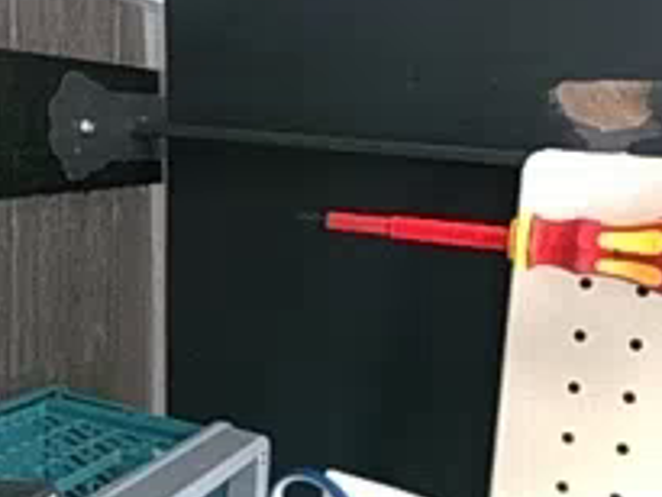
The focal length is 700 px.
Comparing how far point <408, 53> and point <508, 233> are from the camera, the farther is point <408, 53>.
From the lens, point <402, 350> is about 46.2 cm away.
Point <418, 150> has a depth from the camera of 39.9 cm.
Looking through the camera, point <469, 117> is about 41.4 cm away.
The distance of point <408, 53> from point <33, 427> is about 31.6 cm.
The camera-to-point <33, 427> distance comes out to 42.8 cm.
